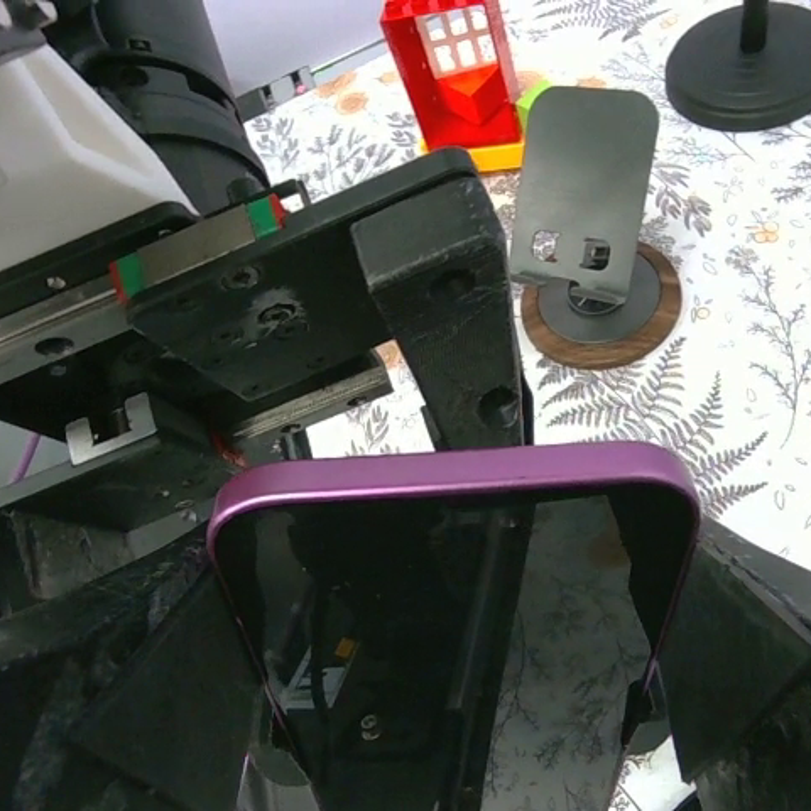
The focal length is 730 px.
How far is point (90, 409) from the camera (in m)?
0.159
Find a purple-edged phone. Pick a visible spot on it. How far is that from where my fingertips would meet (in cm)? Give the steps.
Where the fingertips would meet: at (461, 504), depth ≈ 14.9 cm
Purple-edged phone: at (450, 582), depth ≈ 10.9 cm
Forward = object depth - fingertip depth = 10.9 - 14.9 = -4.0 cm
Right of the fingertips ≈ -0.1 cm
Down from the fingertips ≈ 0.7 cm
Distance = √(forward² + right² + down²) = √((-4.0)² + (-0.1)² + 0.7²) = 4.1 cm
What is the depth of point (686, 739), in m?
0.118
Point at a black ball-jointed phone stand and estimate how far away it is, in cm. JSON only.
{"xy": [759, 58], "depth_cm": 47.5}
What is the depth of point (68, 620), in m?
0.080
